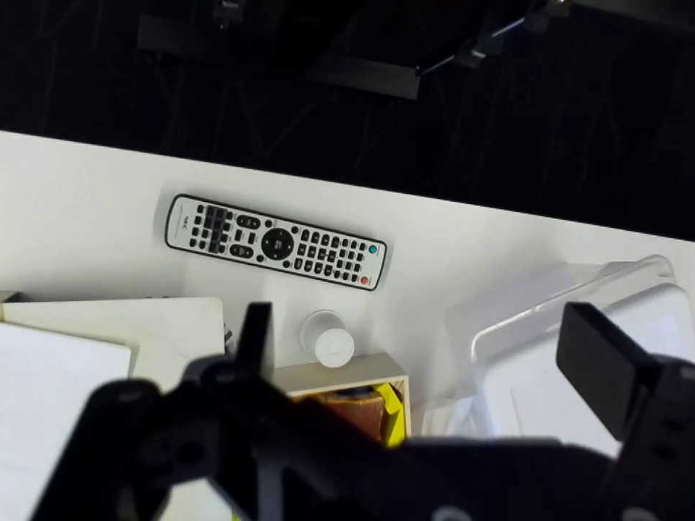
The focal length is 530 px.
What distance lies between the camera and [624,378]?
13.1 centimetres

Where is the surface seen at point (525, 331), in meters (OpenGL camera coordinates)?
(0.159, -0.064, -0.486)

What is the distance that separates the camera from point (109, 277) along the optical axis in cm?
47.2

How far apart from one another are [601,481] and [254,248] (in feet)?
1.383

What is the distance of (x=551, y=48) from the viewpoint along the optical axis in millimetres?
1430

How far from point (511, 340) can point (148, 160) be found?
1.178 feet

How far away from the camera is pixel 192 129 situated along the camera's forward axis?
115.8cm

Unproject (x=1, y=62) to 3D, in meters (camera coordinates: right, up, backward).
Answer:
(-0.695, 0.399, -1.030)

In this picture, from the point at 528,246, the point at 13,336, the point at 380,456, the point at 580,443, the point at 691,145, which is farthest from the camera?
the point at 691,145

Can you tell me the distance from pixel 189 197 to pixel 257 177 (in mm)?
66

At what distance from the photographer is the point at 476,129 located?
1.395 metres

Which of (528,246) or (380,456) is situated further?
(528,246)

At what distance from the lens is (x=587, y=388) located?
0.147 metres

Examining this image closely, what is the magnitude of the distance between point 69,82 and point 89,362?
867 millimetres

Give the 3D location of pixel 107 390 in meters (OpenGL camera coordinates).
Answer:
(-0.048, -0.026, -0.104)

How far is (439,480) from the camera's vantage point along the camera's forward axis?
77 millimetres

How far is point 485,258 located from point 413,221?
0.090 m

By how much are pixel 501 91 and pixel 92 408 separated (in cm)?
145.1

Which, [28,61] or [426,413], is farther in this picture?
[28,61]

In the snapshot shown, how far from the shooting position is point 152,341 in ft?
1.441

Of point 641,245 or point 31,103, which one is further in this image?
point 31,103

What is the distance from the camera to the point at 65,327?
421 mm

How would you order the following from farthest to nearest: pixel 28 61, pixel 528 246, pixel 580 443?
pixel 28 61
pixel 528 246
pixel 580 443
